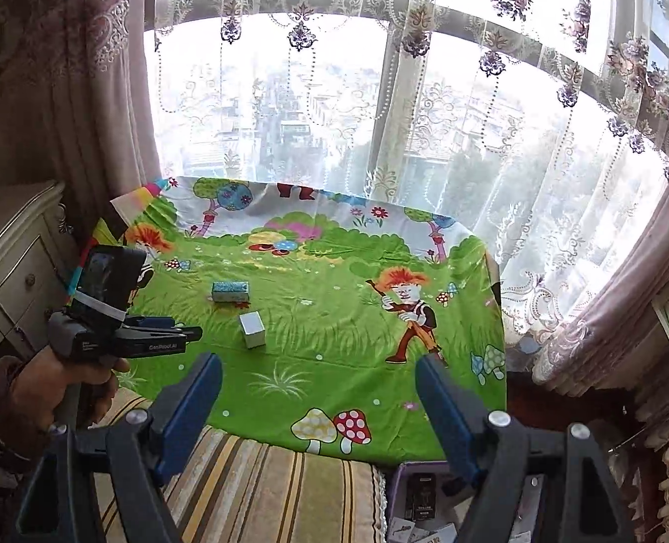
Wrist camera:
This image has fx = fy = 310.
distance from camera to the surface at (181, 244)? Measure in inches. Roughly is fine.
27 in
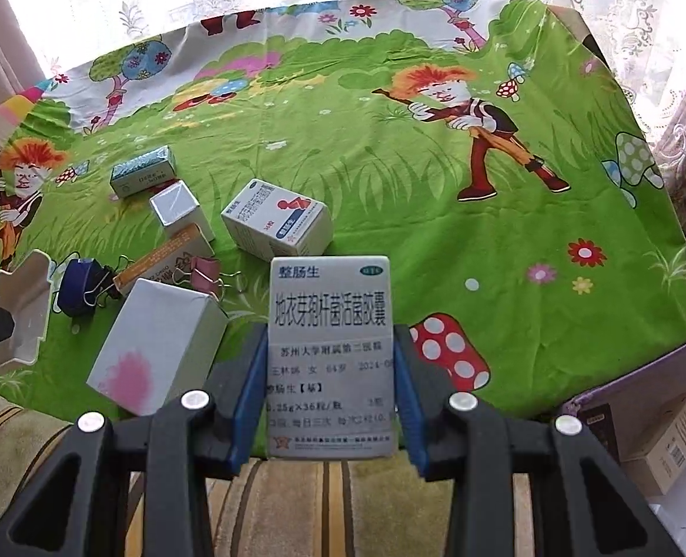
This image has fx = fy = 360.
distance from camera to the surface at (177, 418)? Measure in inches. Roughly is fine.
3 in
